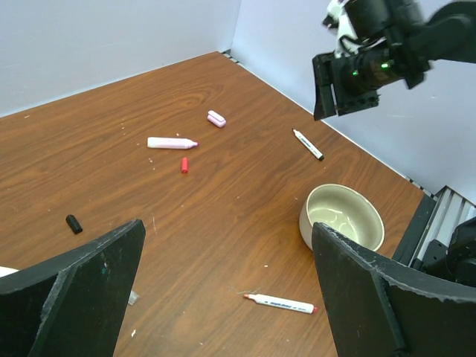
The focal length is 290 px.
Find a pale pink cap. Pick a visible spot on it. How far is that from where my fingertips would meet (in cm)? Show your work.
Where the fingertips would meet: at (226, 228), depth ≈ 14.8 cm
Pale pink cap: at (216, 118), depth ≈ 65.7 cm
Ahead = object depth - fingertip depth = 65.7 - 14.8 = 50.9 cm
Right of the fingertips ≈ -5.1 cm
Down from the fingertips ≈ -16.5 cm
Distance = √(ahead² + right² + down²) = √(50.9² + (-5.1)² + (-16.5)²) = 53.8 cm
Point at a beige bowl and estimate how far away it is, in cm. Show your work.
Pixel: (342, 216)
Edges: (300, 216), (381, 218)
Size in pixels = √((381 - 300)² + (218 - 216)²) = 81 px
True size ≈ 14.8 cm
Distance from the camera = focal length × true size / size in pixels = 290 × 14.8 / 81 = 53.0 cm
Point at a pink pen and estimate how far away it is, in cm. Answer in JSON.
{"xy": [171, 143], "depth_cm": 58.1}
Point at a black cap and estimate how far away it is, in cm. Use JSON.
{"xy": [74, 223], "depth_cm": 43.5}
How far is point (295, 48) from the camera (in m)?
0.801
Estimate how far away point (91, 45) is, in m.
0.591
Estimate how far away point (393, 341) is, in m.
0.072
